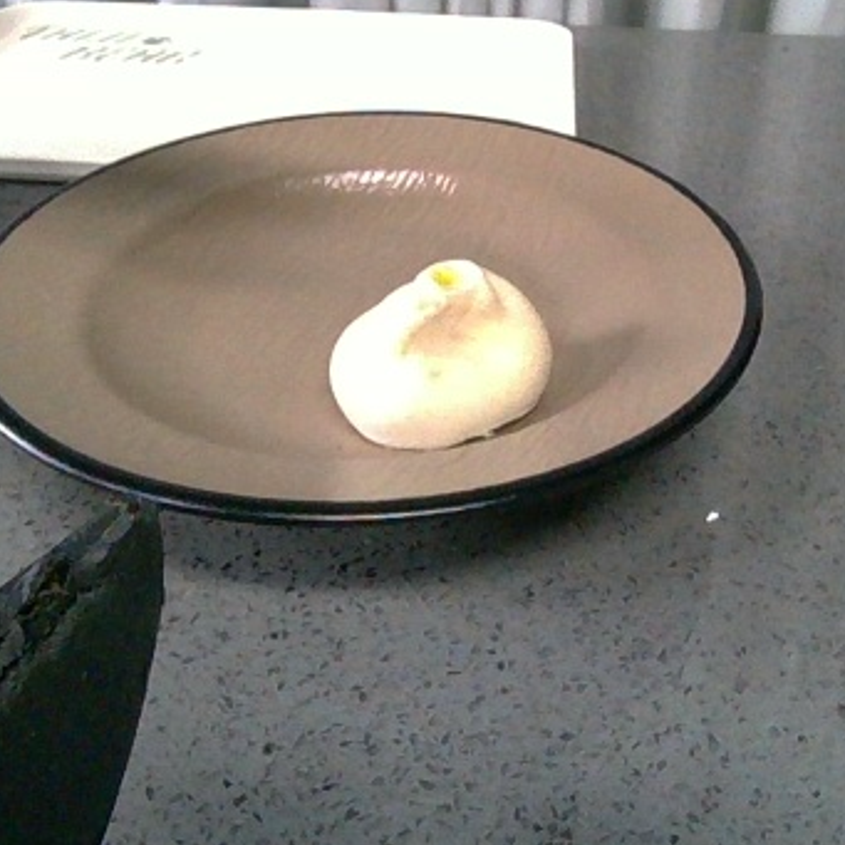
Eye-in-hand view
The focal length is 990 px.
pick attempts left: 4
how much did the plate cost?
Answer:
Can't tell from the photo.
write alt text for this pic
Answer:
A pale bun-like item sits on a brown plate with a dark rim on a speckled grey countertop.
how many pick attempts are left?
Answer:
4 pick attempts
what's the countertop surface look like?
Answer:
It's covered in small dark specks.
Is the separation between the cream-white bun located at <442, 355> and the tool tip below 9 cm?
Answer:
No
